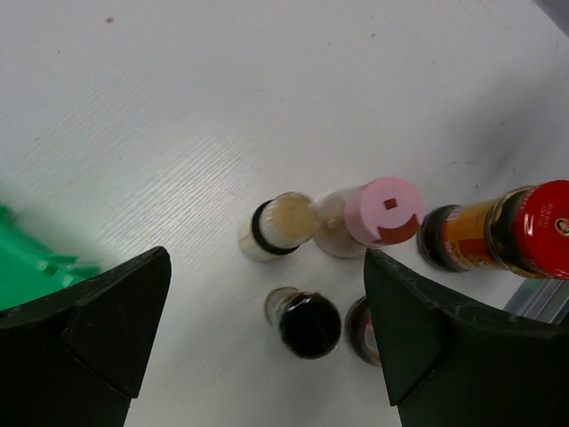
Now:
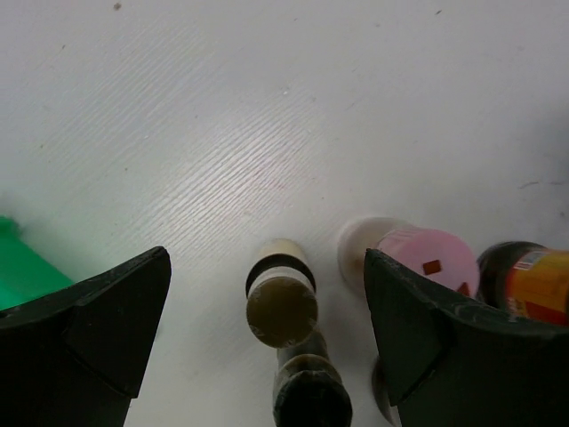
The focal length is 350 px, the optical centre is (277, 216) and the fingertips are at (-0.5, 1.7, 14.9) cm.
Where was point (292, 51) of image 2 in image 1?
[262, 61]
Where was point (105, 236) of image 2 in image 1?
[101, 218]
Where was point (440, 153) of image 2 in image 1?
[383, 141]
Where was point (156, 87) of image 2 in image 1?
[146, 88]
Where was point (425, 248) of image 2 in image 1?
[384, 191]
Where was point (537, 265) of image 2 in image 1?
[462, 212]
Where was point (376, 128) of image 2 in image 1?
[333, 122]
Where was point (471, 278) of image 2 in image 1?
[419, 212]
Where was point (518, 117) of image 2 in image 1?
[438, 114]
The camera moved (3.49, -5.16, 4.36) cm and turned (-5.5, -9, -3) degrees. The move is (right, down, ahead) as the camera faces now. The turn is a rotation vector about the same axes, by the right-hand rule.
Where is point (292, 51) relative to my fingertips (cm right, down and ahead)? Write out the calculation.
In image 1: (262, 61)
Lens distortion: small
With the camera's turn undone = (262, 61) rotated by (5.5, 9, 3) degrees = (327, 18)
Disparity in x = 327 - 292 = 35 px
Pixels from centre = 327 - 277 = 50 px
Depth = (focal length * move right - pixels from centre * move ahead) / disparity = (350 * 3.49 - 50 * 4.36) / 35 = (1221.5 - 218) / 35 = 1003.5 / 35 = 28.7 cm
Right of the camera = (x - centre x) * depth / focal length = (292 - 277) * 28.7 / 350 = 1.2 cm
Down from the camera = (y - centre y) * depth / focal length = (51 - 216) * 28.7 / 350 = -13.5 cm
From the fingertips = (right, down, depth) - fingertips = (1.2, -13.5, 28.7) - (-0.5, 1.7, 14.9) = (1.7, -15.2, 13.8) cm
Would the fingertips close on that exact spot? no
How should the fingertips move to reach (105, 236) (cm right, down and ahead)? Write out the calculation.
In image 1: (101, 218)
Lens distortion: small
With the camera's turn undone = (101, 218) rotated by (5.5, 9, 3) degrees = (166, 178)
Disparity in x = 166 - 105 = 61 px
Pixels from centre = 166 - 277 = -111 px
Depth = (focal length * move right - pixels from centre * move ahead) / disparity = (350 * 3.49 - (-111) * 4.36) / 61 = (1221.5 - (-483.96)) / 61 = 1705.46 / 61 = 28.0 cm
Right of the camera ≈ -13.9 cm
Down from the camera ≈ 1.5 cm
From the fingertips = (right, down, depth) - fingertips = (-13.9, 1.5, 28.0) - (-0.5, 1.7, 14.9) = (-13.4, -0.2, 13.1) cm
Would the fingertips close on that exact spot? no
